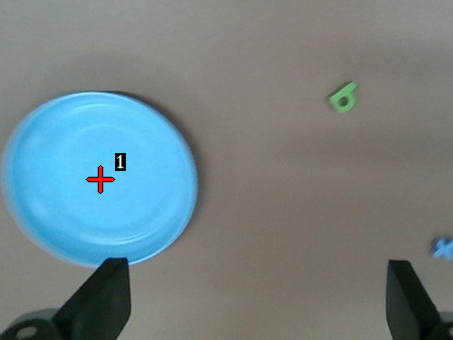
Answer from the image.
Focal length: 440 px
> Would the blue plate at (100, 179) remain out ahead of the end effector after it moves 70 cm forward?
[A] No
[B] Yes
A
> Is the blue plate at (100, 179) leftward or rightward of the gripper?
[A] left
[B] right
A
